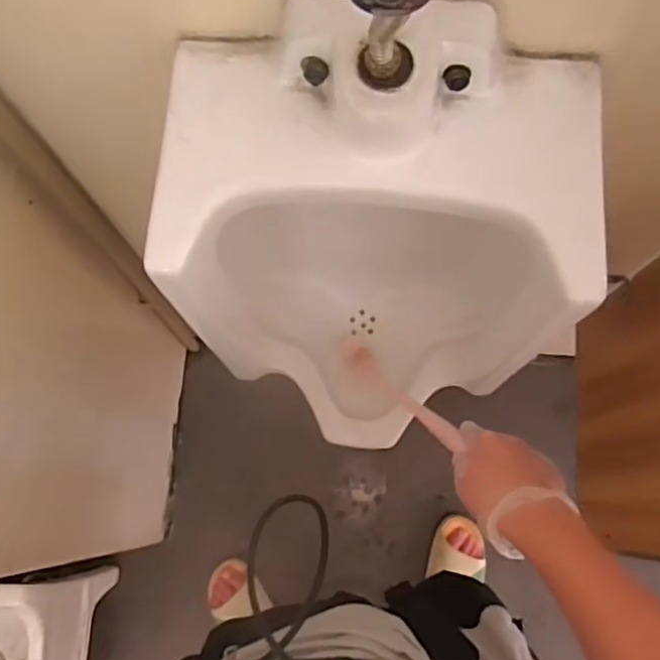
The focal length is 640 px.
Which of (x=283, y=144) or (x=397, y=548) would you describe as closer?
(x=283, y=144)

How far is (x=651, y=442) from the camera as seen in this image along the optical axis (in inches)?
31.68

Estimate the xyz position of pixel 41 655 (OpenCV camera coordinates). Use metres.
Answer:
(-0.425, 0.481, 0.938)

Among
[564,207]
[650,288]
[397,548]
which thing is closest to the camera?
[564,207]

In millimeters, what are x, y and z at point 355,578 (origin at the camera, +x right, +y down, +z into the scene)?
(54, 530, 1346)

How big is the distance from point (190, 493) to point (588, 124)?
116.3cm

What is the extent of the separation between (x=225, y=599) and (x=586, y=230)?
43.92 inches

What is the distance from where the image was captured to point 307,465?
141.3cm

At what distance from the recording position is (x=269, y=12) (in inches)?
18.95

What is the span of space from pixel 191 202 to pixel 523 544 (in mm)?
362

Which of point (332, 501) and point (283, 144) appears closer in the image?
point (283, 144)

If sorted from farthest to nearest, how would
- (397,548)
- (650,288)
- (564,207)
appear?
(397,548)
(650,288)
(564,207)

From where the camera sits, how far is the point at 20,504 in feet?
2.44

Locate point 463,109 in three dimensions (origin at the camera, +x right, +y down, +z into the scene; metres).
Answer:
(0.101, -0.168, 0.492)

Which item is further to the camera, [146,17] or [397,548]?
[397,548]

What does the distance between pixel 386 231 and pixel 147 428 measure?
2.057 ft

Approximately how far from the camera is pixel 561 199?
0.47 metres

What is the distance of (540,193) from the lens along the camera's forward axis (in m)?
0.48

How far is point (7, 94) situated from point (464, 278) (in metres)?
0.56

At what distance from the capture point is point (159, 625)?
4.346ft

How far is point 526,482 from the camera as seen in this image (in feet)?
1.77

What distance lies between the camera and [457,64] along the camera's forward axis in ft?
1.55

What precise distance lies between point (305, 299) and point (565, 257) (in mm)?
491
